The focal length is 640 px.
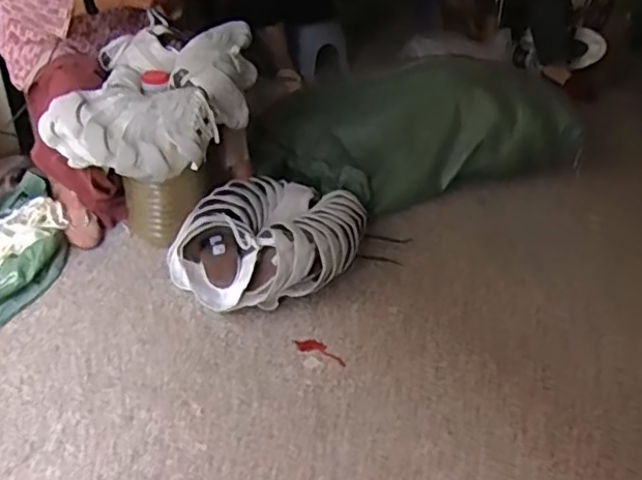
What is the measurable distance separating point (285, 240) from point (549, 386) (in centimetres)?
60.7

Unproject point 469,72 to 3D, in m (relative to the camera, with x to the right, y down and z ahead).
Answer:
(0.399, -0.449, 1.723)

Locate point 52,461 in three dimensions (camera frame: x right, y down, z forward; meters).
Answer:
(-0.453, 0.375, 1.083)

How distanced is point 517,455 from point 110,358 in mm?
790

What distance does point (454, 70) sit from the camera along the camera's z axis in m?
1.741

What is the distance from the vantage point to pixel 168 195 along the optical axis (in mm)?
1509

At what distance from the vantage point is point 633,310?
1449mm

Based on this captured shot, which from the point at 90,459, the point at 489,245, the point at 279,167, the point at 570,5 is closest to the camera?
the point at 90,459

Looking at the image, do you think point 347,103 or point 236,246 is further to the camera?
point 347,103

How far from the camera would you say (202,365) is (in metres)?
1.265

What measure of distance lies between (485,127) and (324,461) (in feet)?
3.564

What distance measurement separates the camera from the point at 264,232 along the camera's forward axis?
143.7 centimetres

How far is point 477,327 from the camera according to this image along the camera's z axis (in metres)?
1.388

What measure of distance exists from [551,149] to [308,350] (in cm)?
103.4

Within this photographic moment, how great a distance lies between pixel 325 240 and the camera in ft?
4.674

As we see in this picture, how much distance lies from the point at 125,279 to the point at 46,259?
0.191m

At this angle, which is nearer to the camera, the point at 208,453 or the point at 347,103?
the point at 208,453

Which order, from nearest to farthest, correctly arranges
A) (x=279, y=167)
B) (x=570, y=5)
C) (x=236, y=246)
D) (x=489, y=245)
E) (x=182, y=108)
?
(x=182, y=108), (x=236, y=246), (x=489, y=245), (x=279, y=167), (x=570, y=5)

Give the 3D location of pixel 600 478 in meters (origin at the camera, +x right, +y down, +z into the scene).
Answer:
(0.467, 0.399, 1.074)

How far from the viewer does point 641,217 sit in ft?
5.729

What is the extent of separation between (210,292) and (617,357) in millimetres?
865

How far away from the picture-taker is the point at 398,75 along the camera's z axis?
6.117 ft

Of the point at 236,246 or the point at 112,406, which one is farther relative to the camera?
the point at 236,246
